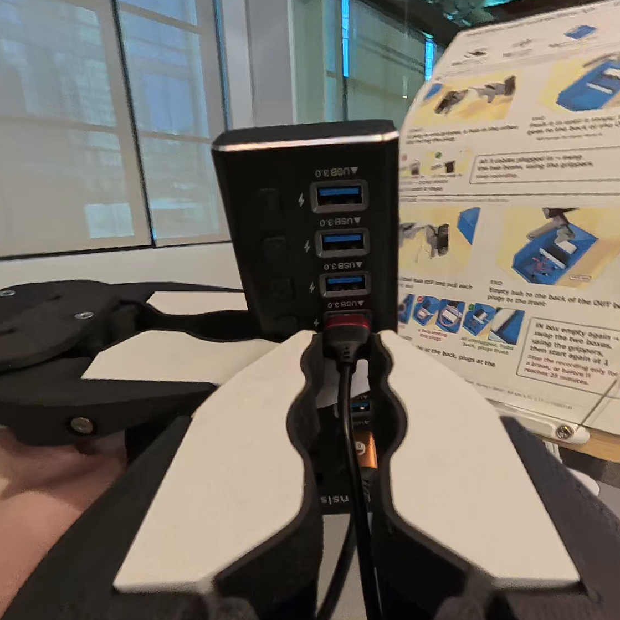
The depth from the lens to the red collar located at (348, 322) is 0.144 m.
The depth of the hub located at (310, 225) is 0.134 m.
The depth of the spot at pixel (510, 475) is 0.074 m.
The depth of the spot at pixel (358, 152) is 0.124 m.
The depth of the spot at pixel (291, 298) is 0.145 m.
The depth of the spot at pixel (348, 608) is 0.335 m.
